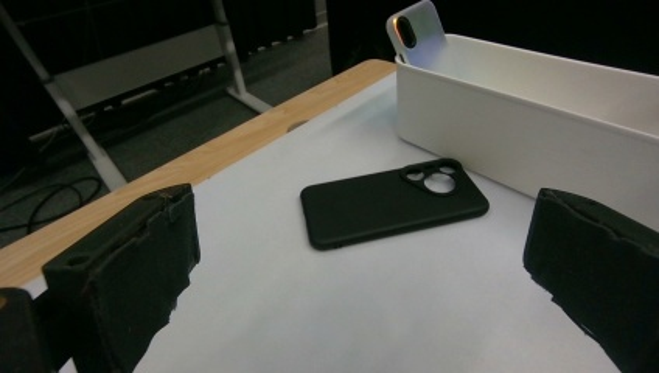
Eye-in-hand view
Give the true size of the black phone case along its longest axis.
15.9 cm
